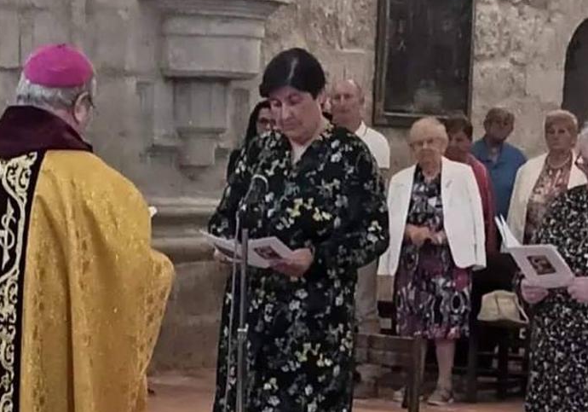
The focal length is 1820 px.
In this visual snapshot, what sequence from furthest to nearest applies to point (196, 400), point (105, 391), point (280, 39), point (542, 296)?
point (280, 39)
point (196, 400)
point (542, 296)
point (105, 391)

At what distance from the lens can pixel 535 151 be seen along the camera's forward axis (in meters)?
14.0

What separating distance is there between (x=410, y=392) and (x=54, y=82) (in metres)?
2.17

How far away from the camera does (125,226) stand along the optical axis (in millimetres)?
3957

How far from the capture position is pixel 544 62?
46.1 ft

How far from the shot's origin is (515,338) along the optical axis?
10.3 meters

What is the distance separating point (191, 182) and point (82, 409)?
682cm

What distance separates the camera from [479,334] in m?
10.3

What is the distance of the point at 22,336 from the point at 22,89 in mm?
567

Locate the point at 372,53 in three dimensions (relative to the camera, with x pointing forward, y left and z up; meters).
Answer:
(12.27, -0.53, 1.02)

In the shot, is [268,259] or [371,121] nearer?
[268,259]

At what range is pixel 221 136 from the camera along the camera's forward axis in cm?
1079

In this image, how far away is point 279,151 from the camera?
17.8ft

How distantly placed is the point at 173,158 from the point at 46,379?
22.0 feet

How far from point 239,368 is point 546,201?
5327mm

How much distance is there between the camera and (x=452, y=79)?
12993 mm

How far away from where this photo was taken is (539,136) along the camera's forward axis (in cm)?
1405

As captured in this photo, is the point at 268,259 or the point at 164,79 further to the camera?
the point at 164,79

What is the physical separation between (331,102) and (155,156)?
2158 millimetres

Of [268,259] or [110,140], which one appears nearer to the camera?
[268,259]

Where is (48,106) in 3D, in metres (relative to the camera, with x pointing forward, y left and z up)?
(4.08, 0.55, 0.22)

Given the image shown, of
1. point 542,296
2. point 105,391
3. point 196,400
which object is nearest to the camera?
point 105,391

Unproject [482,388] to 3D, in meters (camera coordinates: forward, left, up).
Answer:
(10.45, -1.08, -1.05)
